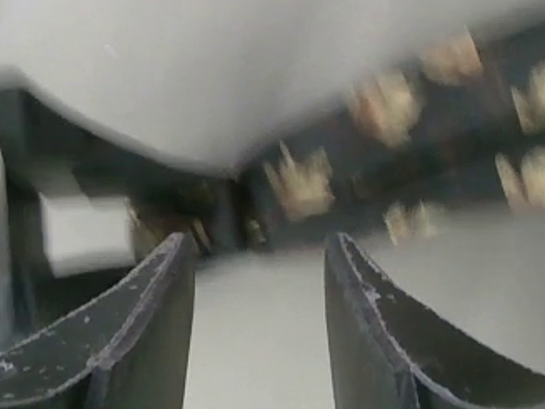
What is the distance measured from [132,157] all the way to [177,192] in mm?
33

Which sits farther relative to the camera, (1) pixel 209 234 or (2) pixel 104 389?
(1) pixel 209 234

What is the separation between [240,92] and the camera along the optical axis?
28.1 centimetres

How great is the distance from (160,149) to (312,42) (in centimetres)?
9.9

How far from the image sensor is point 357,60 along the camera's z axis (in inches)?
9.52

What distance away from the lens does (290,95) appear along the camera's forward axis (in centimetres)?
26.2

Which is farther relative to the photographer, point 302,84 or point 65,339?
point 302,84

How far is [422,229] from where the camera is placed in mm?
224

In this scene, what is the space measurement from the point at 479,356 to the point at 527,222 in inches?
5.09

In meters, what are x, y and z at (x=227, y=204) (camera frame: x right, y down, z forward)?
(-0.018, 0.000, 0.264)

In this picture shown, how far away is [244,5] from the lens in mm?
280

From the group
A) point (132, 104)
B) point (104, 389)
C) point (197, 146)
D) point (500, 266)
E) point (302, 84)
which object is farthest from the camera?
point (132, 104)

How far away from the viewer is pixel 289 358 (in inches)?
10.30

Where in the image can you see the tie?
(542, 109)

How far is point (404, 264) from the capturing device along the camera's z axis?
0.749 ft

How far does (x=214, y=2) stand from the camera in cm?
29.3

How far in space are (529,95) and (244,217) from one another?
121 millimetres

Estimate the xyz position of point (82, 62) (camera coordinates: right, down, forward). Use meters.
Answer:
(-0.106, -0.079, 0.361)
